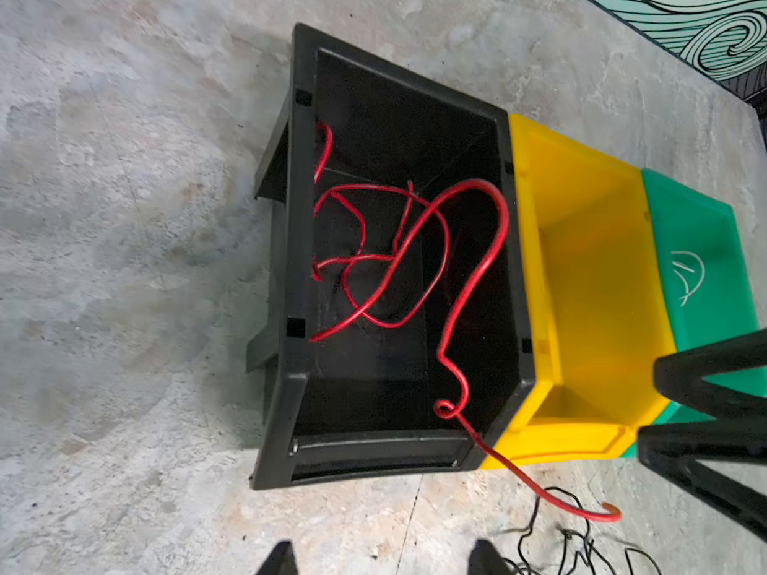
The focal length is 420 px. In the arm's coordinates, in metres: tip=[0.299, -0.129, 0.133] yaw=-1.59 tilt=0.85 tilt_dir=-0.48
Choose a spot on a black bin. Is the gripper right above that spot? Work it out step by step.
Black bin: pixel (351, 394)
Where the gripper would land: (259, 499)
Gap right in the image ≈ 0.045 m
Gap up in the image ≈ 0.049 m
Image right, in the arm's axes = (cos(yaw), sin(yaw)) = (cos(-1.59), sin(-1.59)) = (-0.019, -1.000)
Image up, in the arm's axes = (-sin(yaw), cos(yaw)) = (1.000, -0.019)
Move = gap right * image right + gap up * image up = 0.045 * (-0.019, -1.000) + 0.049 * (1.000, -0.019) = (0.048, -0.046) m
Goal = tip + move = (0.299, -0.129) + (0.048, -0.046) = (0.347, -0.175) m
Distance to move = sqrt(0.048^2 + (-0.046)^2) = 0.066 m
Lined up (within 0.02 m)? 0.066 >= 0.02, so no
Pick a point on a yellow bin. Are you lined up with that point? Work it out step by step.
Yellow bin: pixel (590, 265)
Where the gripper would land: (259, 499)
Gap right in the image ≈ 0.211 m
Gap up in the image ≈ 0.136 m
Image right, in the arm's axes = (cos(yaw), sin(yaw)) = (cos(-1.59), sin(-1.59)) = (-0.019, -1.000)
Image up, in the arm's axes = (-sin(yaw), cos(yaw)) = (1.000, -0.019)
Move = gap right * image right + gap up * image up = 0.211 * (-0.019, -1.000) + 0.136 * (1.000, -0.019) = (0.132, -0.214) m
Goal = tip + move = (0.299, -0.129) + (0.132, -0.214) = (0.431, -0.343) m
Distance to move = sqrt(0.132^2 + (-0.214)^2) = 0.251 m
Lined up (within 0.02 m)? 0.251 >= 0.02, so no
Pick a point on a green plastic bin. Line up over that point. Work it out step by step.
Green plastic bin: pixel (694, 224)
Where the gripper would land: (259, 499)
Gap right in the image ≈ 0.322 m
Gap up in the image ≈ 0.183 m
Image right, in the arm's axes = (cos(yaw), sin(yaw)) = (cos(-1.59), sin(-1.59)) = (-0.019, -1.000)
Image up, in the arm's axes = (-sin(yaw), cos(yaw)) = (1.000, -0.019)
Move = gap right * image right + gap up * image up = 0.322 * (-0.019, -1.000) + 0.183 * (1.000, -0.019) = (0.177, -0.325) m
Goal = tip + move = (0.299, -0.129) + (0.177, -0.325) = (0.476, -0.454) m
Distance to move = sqrt(0.177^2 + (-0.325)^2) = 0.370 m
Already lined up (within 0.02 m)? 0.370 >= 0.02, so no
